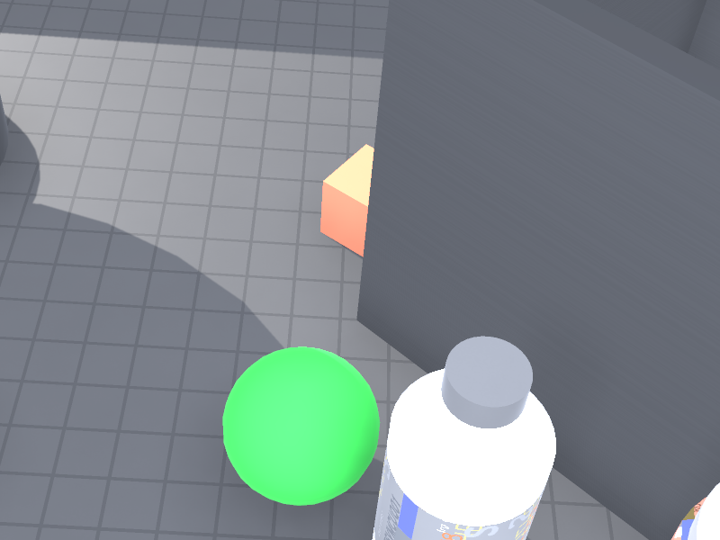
(1) Between the bottle @ 466,450 and the spot at pixel 621,483, which is nearer the lens?
Solution: the bottle @ 466,450
(2) Depth to the ball @ 301,426, please.
Solution: 433mm
(3) The spot at pixel 648,494 is how far from the camera?
Solution: 461mm
(4) Is it the spot at pixel 82,274 or the spot at pixel 700,534 that's farther from the camera?
Solution: the spot at pixel 82,274
(5) How far does the spot at pixel 82,274 sit from the ball @ 301,426?
Solution: 182mm
(6) The spot at pixel 173,348 is further than the spot at pixel 527,402 by how much?
Solution: 140mm
(7) what depth is the spot at pixel 269,402 at
Solution: 438mm
(8) Quick check: how far is the spot at pixel 173,348 from the bottle @ 466,450?
Solution: 200mm
